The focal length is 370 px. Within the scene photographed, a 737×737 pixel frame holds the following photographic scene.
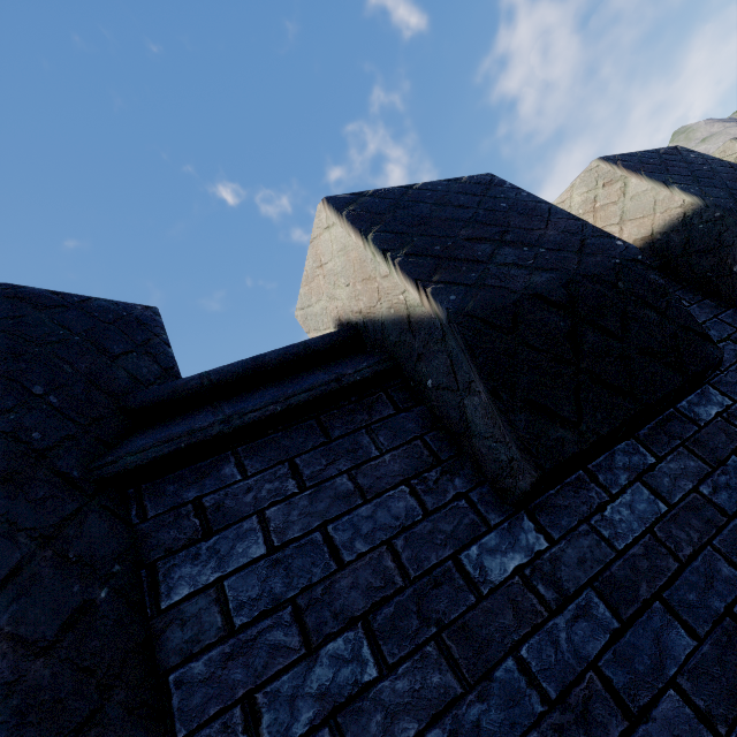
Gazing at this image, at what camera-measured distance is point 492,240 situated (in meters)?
1.88

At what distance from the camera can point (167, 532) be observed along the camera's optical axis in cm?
128

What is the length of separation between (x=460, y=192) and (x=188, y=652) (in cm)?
251

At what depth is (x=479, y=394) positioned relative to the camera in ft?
4.53

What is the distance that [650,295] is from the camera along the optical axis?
1.82 meters

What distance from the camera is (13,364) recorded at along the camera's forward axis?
1428 mm

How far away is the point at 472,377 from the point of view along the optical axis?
138 cm

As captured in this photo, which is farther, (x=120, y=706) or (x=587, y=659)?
(x=587, y=659)

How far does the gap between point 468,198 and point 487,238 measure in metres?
0.50

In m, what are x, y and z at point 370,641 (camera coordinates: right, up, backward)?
(0.01, -0.83, -1.12)

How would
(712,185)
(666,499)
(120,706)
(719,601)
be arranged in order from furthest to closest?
1. (712,185)
2. (666,499)
3. (719,601)
4. (120,706)

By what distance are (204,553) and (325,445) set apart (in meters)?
0.58

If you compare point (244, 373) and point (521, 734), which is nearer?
point (521, 734)

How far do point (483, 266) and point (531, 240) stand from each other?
443mm

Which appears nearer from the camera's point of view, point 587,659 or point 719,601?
point 587,659

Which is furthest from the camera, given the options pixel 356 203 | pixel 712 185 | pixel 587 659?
pixel 712 185

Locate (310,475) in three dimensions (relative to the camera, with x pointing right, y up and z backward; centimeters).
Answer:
(-23, -43, -148)

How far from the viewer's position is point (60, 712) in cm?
85

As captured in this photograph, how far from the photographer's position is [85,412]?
149 centimetres

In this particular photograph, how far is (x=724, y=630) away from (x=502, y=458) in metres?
0.88

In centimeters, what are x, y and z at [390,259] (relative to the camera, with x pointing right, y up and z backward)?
(10, 49, -167)

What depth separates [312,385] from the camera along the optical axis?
1679 mm

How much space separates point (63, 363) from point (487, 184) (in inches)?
100
